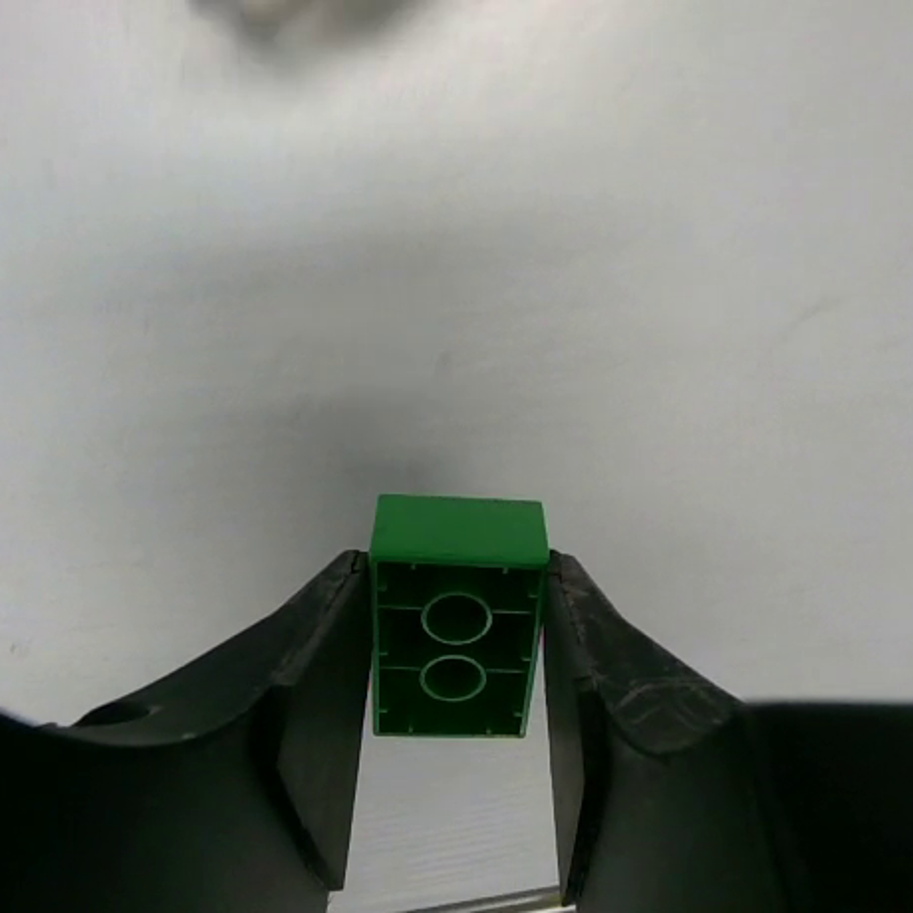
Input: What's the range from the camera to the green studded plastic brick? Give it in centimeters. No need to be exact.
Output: 13 cm.
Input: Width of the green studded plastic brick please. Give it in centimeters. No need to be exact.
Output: 3 cm.
